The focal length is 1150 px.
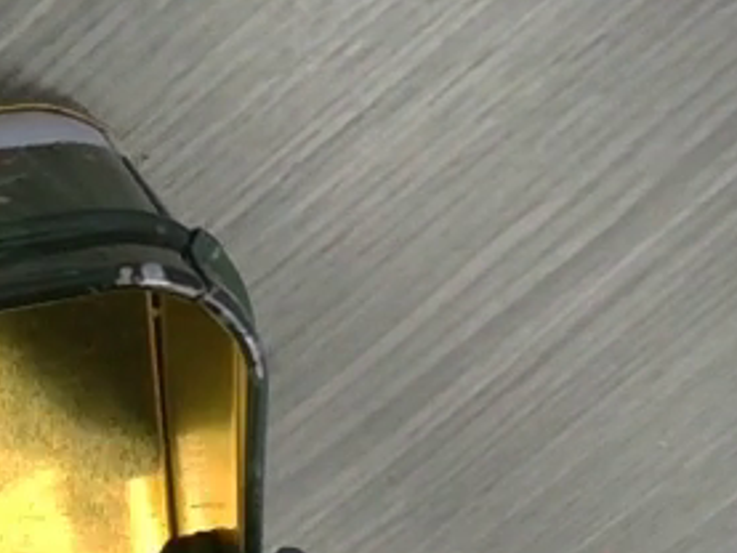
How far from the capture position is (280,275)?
0.549ft

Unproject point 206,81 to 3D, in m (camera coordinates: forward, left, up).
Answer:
(0.151, 0.021, 0.025)

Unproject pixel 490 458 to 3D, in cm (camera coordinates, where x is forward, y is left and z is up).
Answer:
(20.0, -2.1, -3.2)

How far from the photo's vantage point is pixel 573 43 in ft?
0.562

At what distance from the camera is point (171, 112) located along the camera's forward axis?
15.0cm

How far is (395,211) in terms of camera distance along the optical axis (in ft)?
0.560

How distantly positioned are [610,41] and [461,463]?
0.072m

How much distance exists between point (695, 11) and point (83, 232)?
102mm

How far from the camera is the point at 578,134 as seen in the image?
0.178 meters

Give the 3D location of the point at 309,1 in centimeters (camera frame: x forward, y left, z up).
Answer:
(15.2, 0.8, 3.5)

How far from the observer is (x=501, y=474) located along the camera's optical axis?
20.2cm

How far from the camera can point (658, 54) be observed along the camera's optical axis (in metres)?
0.178

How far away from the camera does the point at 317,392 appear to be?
179 millimetres

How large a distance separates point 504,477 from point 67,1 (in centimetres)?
11.1

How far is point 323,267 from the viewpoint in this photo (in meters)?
0.170
